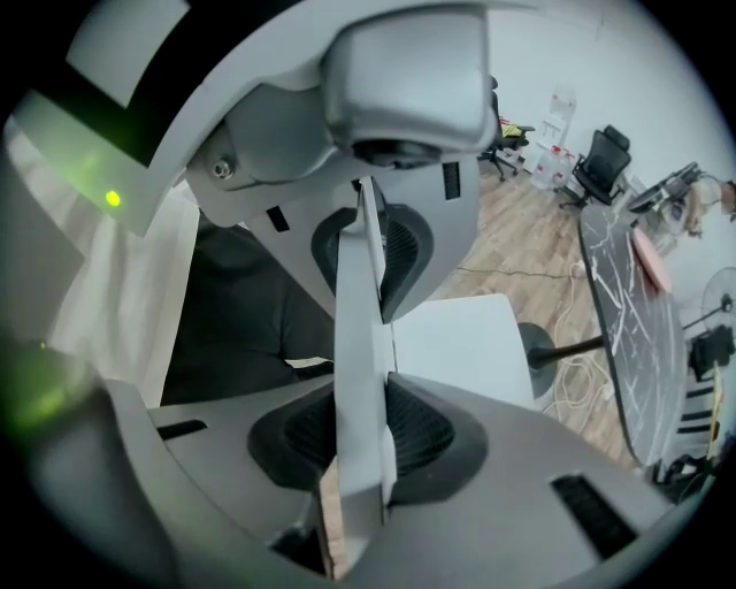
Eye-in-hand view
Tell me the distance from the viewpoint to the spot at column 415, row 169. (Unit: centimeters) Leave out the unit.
8.6

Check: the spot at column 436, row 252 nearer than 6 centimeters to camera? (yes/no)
No

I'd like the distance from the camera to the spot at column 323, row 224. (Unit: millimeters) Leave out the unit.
90

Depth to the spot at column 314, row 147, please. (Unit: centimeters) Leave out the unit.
8.6

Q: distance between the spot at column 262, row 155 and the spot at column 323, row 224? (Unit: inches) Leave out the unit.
2.7

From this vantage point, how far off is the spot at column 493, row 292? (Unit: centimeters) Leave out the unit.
92.4

